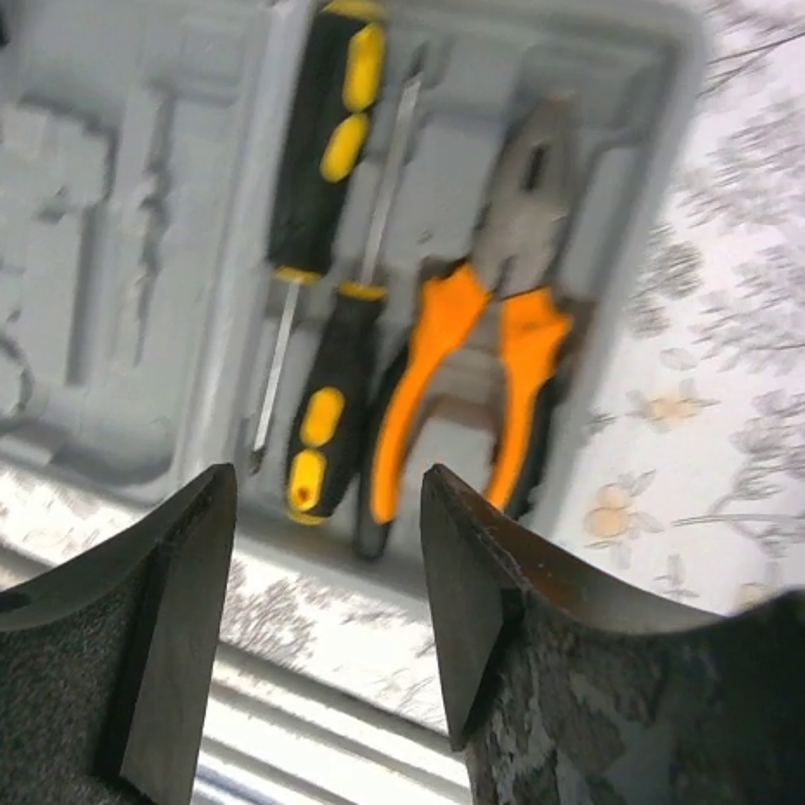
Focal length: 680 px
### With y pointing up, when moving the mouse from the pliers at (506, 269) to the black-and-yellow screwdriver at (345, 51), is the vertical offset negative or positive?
positive

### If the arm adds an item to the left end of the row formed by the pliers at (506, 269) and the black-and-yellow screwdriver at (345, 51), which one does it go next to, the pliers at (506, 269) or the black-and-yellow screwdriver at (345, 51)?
the black-and-yellow screwdriver

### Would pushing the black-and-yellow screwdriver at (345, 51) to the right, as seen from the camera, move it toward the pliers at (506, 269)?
yes

